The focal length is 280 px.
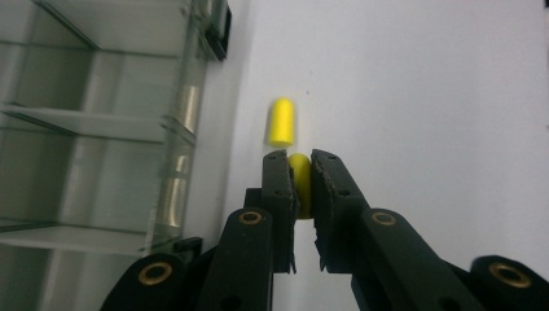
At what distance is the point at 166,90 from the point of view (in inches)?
5.98

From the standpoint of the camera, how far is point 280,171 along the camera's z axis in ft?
0.275

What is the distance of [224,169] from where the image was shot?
14.7 cm

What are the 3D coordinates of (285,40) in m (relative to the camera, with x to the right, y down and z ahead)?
(0.006, -0.065, 0.158)

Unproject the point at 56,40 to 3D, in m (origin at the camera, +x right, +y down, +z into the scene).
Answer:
(-0.100, -0.053, 0.128)

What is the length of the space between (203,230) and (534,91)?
19.4 centimetres

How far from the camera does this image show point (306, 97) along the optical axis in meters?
0.153

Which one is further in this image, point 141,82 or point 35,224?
point 141,82

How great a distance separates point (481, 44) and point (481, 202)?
89 mm

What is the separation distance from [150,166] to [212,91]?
51 millimetres

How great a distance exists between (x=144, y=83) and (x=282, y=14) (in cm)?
8.7

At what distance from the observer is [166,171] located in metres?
0.107

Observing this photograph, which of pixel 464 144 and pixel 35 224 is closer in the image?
pixel 35 224

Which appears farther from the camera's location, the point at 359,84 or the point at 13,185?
the point at 359,84

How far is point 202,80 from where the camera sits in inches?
5.92

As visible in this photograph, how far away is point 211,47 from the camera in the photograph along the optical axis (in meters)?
0.137

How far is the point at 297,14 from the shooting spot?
0.161 m

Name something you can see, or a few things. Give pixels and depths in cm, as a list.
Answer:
- small yellow capsule (298,175): 9.1 cm
